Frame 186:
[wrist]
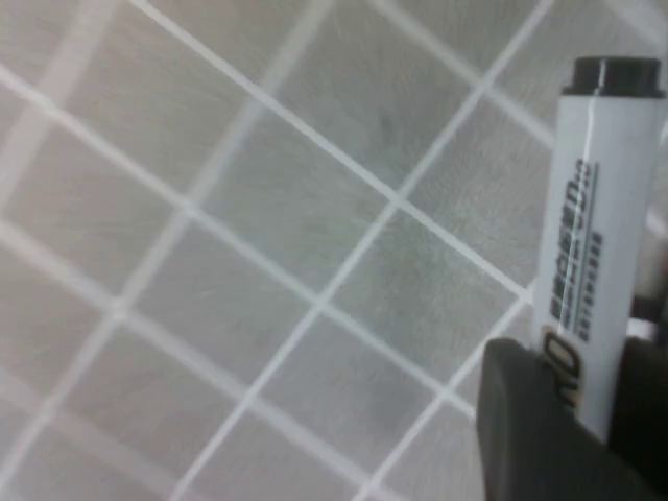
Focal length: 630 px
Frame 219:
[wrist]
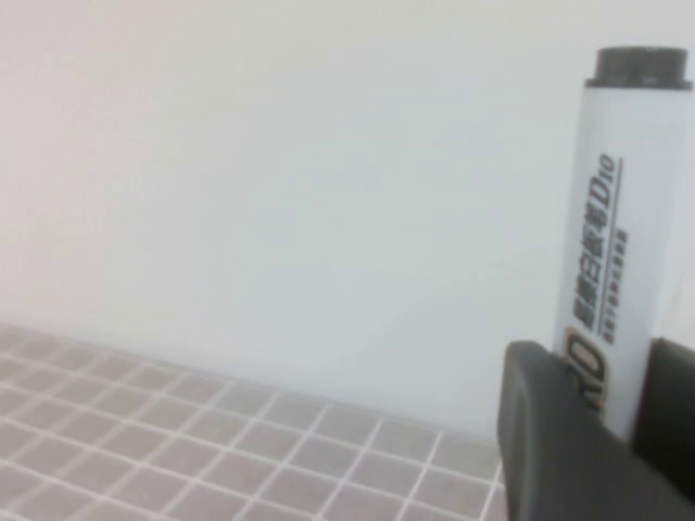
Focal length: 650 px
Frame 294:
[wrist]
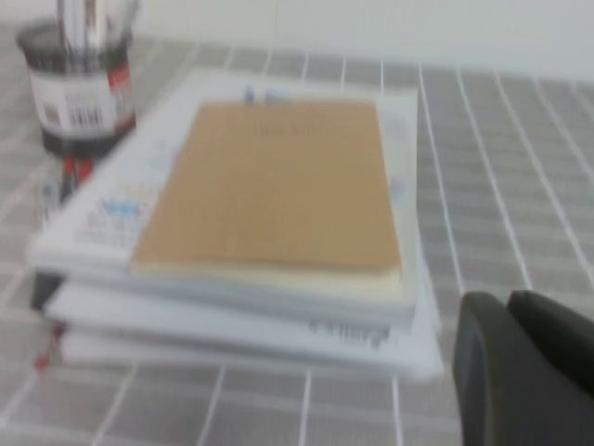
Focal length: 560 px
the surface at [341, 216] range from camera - 32 cm
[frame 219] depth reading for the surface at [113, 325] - 67 cm
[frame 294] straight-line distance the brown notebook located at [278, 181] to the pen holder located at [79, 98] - 21 cm
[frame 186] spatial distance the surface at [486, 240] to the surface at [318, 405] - 8 cm
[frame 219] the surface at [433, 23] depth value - 43 cm
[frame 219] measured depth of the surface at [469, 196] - 45 cm
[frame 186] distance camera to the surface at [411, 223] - 20 cm
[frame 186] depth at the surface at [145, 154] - 20 cm
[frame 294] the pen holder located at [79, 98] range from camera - 45 cm
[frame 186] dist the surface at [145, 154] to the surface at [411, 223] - 9 cm
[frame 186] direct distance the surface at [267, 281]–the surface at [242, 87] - 6 cm
